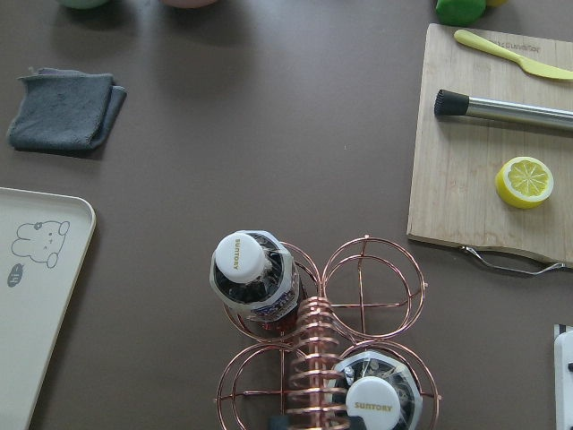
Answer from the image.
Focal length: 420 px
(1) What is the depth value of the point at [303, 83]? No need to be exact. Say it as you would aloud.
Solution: fifty-eight centimetres
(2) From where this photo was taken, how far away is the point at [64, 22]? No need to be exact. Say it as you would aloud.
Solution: sixty-four centimetres
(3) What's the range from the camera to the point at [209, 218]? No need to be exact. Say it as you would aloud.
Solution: fifty-one centimetres
